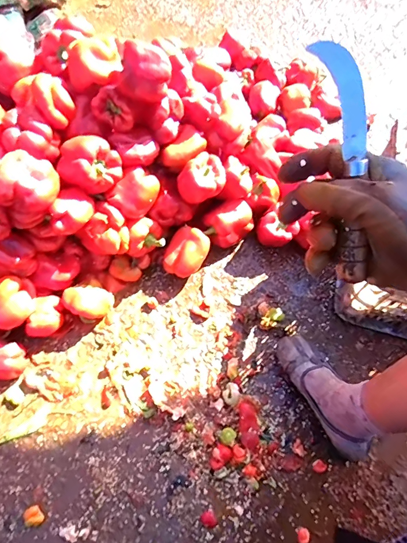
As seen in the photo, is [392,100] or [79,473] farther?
[392,100]

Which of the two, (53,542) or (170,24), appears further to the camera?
(170,24)

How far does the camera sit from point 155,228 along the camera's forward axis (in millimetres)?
787

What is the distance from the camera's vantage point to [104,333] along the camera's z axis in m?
0.774

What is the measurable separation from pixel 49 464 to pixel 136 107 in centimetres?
69.2

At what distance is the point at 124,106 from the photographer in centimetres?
67.7

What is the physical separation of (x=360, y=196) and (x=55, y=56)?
721 millimetres

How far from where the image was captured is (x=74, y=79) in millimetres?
684

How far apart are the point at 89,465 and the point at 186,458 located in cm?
17.8

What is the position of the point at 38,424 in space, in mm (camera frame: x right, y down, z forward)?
(-315, 292, 691)

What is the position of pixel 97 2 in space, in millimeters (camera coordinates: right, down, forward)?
(-430, -1095, 1461)

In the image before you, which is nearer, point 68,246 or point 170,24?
point 68,246

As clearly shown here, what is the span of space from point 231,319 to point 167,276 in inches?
7.02

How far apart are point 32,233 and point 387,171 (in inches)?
25.89

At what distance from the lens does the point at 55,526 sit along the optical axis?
61.7cm

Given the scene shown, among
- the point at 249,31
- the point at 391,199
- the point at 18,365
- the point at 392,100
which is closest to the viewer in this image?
the point at 391,199

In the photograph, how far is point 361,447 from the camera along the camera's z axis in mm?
610

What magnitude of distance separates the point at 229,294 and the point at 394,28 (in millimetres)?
1289

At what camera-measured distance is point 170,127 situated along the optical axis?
0.755m

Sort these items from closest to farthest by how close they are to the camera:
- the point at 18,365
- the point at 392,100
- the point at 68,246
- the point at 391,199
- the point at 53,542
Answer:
the point at 391,199
the point at 53,542
the point at 18,365
the point at 68,246
the point at 392,100

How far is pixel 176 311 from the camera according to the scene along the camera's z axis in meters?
0.797

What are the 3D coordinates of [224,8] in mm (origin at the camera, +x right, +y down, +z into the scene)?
(82, -1048, 1432)

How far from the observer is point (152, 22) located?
137.3 cm
